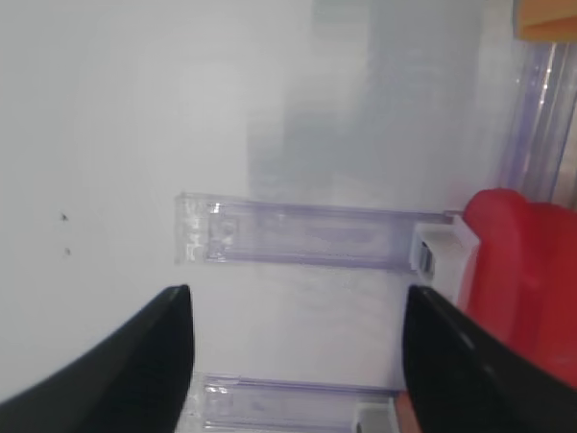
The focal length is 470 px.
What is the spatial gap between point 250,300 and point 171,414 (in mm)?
166

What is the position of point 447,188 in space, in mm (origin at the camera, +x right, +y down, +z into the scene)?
(83, -14, 243)

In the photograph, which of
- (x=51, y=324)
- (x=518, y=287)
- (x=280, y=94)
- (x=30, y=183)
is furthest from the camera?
(x=51, y=324)

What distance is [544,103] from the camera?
0.226 m

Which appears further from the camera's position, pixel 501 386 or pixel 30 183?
pixel 30 183

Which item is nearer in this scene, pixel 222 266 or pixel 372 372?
pixel 222 266

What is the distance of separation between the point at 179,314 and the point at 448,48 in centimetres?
18.2

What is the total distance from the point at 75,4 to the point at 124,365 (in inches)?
7.85

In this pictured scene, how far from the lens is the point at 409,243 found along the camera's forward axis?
0.833 ft

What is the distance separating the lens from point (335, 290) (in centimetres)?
26.6

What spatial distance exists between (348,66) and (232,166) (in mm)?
77

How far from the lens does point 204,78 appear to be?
229mm

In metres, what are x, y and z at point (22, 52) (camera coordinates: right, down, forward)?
(-0.128, -0.079, 0.228)

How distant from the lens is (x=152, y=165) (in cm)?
24.5

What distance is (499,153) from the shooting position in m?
0.235

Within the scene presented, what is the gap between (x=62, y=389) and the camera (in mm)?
74

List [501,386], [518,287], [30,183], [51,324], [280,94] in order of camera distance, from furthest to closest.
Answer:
[51,324], [30,183], [280,94], [518,287], [501,386]

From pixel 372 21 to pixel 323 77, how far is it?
0.034m

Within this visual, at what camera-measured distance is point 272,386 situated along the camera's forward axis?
0.290 metres

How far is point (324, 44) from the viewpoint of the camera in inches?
8.71

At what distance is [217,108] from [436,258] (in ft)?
0.417

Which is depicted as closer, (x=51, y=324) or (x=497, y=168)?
(x=497, y=168)

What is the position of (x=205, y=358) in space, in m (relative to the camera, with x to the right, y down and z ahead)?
(-0.049, 0.084, 0.284)
